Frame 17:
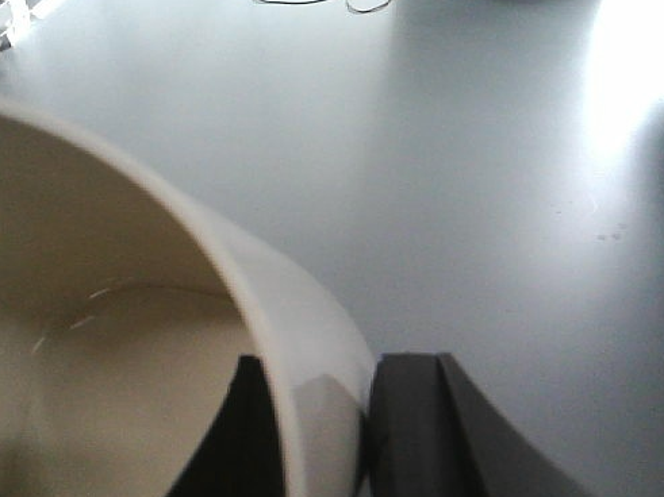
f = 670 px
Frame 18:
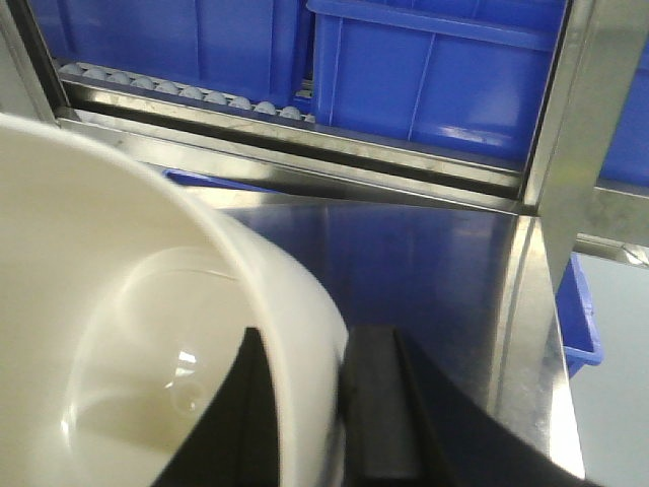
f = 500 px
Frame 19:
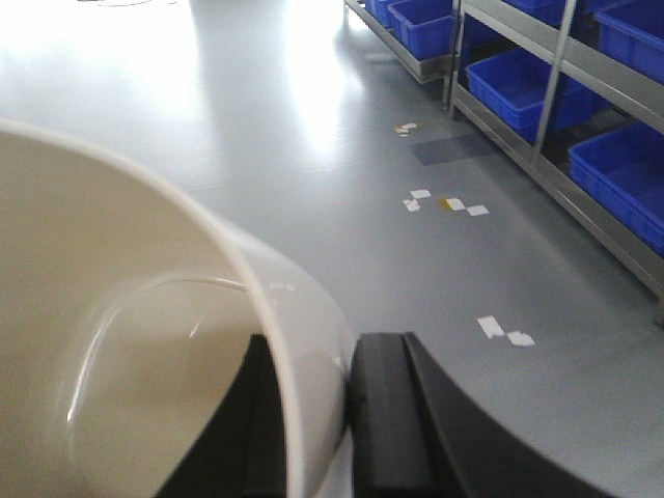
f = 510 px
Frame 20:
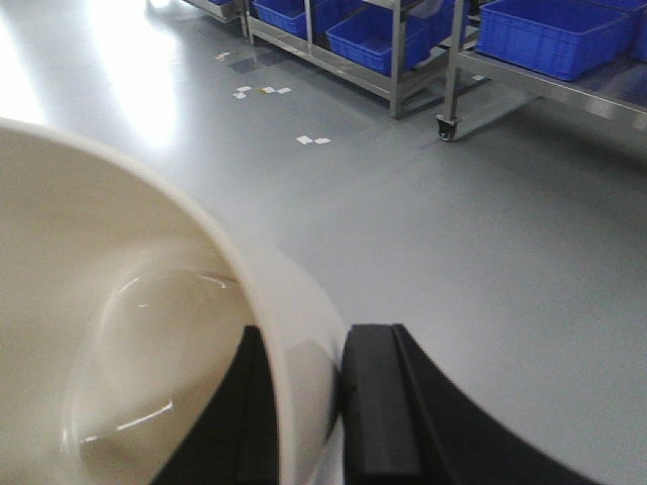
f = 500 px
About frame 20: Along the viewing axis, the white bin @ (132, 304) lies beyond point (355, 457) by 0.10 m.
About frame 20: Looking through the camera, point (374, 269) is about 1.50 m away.
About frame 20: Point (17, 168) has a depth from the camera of 0.14 m.
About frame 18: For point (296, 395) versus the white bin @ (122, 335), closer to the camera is point (296, 395).
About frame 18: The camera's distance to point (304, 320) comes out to 0.10 m.
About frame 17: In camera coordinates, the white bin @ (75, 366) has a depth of 0.17 m.
